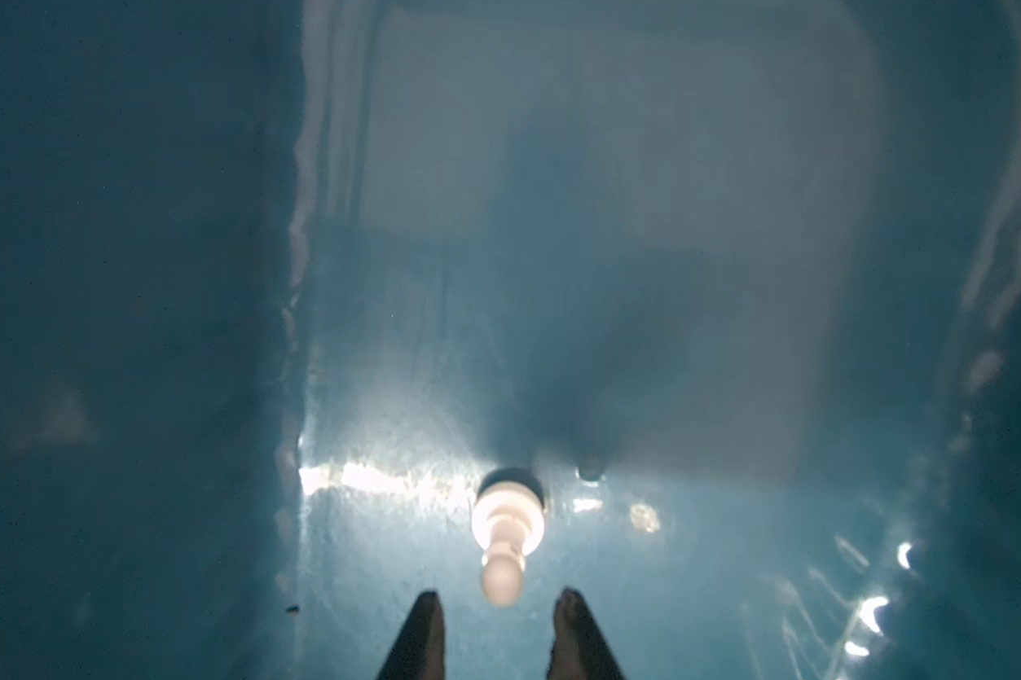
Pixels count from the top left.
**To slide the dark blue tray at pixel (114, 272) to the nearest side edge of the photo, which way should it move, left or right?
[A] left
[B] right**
[A] left

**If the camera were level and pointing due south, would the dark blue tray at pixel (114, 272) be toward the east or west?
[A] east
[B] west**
[A] east

